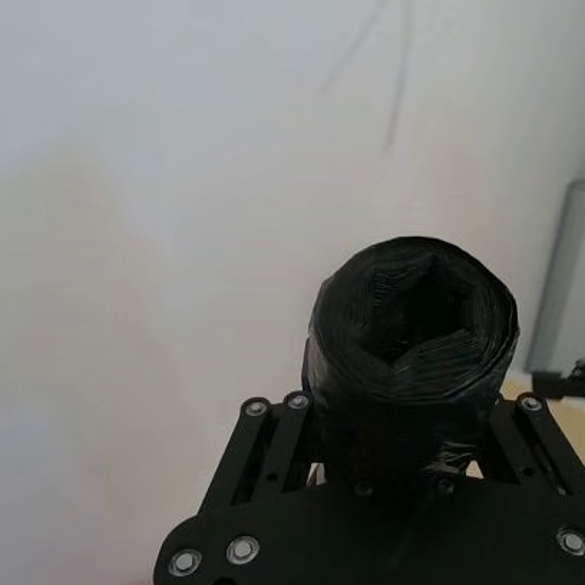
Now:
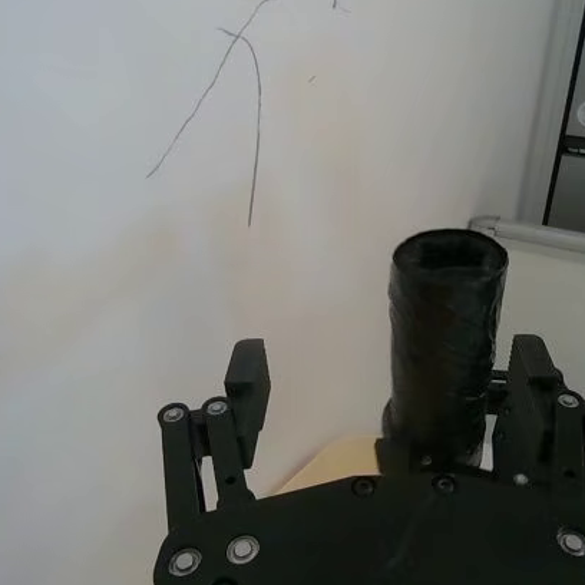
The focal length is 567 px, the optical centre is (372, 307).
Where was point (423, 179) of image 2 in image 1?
[532, 135]
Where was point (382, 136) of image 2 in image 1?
[500, 88]
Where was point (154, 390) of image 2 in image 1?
[306, 282]
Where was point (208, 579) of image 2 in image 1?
on the gripper
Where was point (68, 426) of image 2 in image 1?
[248, 296]
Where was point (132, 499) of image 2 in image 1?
[281, 373]
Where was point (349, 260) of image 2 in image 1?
[462, 200]
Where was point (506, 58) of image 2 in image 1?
out of view
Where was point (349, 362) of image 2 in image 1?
hidden
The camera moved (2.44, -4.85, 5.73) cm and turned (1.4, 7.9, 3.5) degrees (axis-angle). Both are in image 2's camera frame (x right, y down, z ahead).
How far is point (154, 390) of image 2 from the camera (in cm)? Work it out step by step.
In image 1: (306, 282)
Lens distortion: small
Corrected for the turn = (306, 282) rotated by (-1.4, -7.9, -3.5) degrees = (224, 302)
Disparity in y = 302 − 390 = -88 px
Pixels from centre = 302 − 307 = -5 px
Depth = (focal length × move down − pixels from centre × move ahead) ÷ disparity = (567 × (-4.85) − (-5) × 5.73) ÷ (-88) = (-2749.95 − (-28.65)) ÷ (-88) = -2721.3 ÷ (-88) = 30.9 cm
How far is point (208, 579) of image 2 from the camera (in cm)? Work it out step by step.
In image 1: it moves with the camera, so can't triangulate
Depth by eye ≈ 10.9 cm
